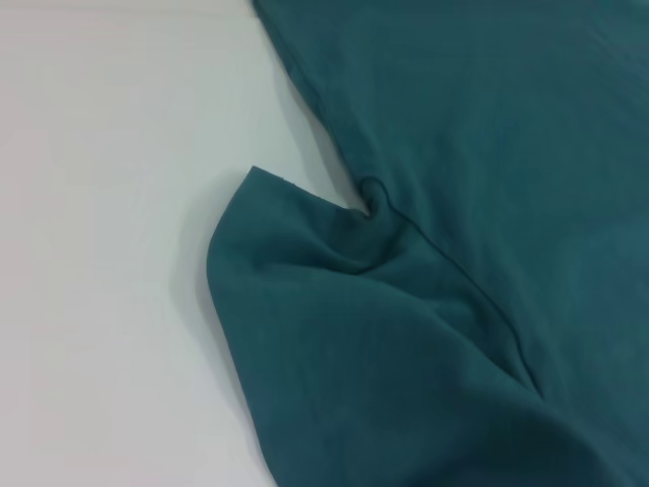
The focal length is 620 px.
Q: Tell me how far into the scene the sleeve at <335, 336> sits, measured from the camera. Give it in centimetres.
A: 21.8 cm
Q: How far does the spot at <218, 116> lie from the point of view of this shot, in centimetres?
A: 28.9 cm
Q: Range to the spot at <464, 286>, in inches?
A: 10.3 in
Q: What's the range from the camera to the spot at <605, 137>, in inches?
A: 14.4 in
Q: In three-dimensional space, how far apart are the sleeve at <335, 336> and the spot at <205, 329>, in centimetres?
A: 4.7 cm
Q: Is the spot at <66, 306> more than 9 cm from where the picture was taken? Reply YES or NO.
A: YES
